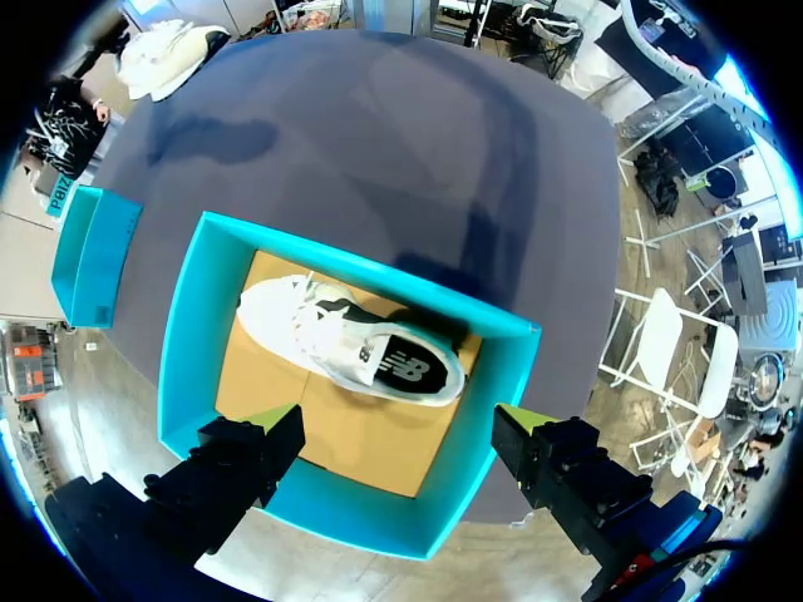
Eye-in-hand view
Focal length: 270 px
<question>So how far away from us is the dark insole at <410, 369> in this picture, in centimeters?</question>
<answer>Approximately 30.4 cm.</answer>
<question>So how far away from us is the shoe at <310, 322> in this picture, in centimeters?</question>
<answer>Approximately 26.9 cm.</answer>
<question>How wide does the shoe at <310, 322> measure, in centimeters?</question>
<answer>Best guess: 8.0 cm.</answer>
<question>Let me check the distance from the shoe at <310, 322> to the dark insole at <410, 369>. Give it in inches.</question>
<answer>5.0 in</answer>
